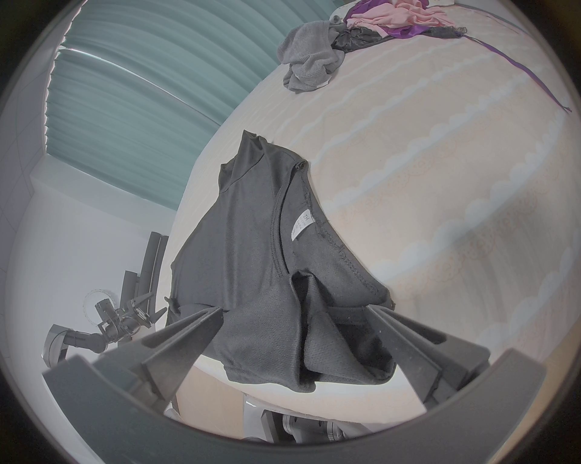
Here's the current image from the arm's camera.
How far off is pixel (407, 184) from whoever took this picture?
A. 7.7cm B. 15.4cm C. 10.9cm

C

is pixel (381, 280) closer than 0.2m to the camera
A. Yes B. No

A

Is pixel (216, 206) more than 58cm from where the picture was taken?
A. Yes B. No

B

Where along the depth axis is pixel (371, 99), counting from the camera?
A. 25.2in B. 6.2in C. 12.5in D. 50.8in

B

